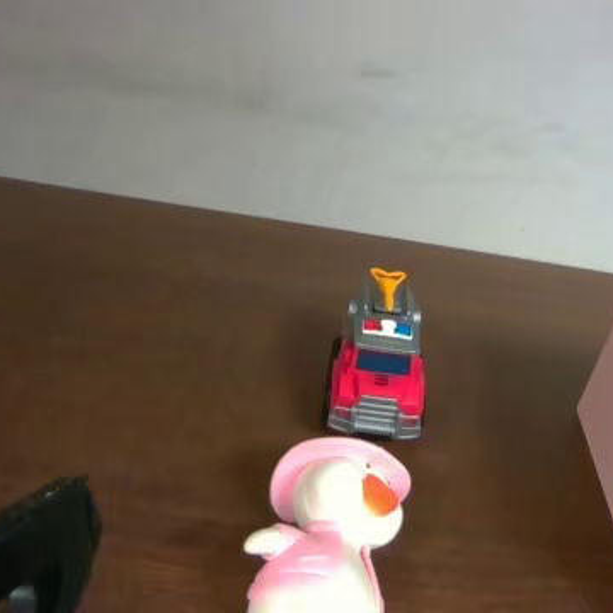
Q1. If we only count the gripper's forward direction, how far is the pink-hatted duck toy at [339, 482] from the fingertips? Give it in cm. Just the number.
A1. 11.0

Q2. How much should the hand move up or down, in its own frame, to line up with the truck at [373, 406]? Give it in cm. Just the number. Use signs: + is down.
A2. 12.0

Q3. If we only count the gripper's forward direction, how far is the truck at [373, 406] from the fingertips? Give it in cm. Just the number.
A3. 19.2

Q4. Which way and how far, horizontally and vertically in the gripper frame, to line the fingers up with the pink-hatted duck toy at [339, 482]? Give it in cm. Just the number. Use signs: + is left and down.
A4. (0.9, 10.1)

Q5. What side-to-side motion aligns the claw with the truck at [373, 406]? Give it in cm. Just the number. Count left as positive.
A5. -0.7

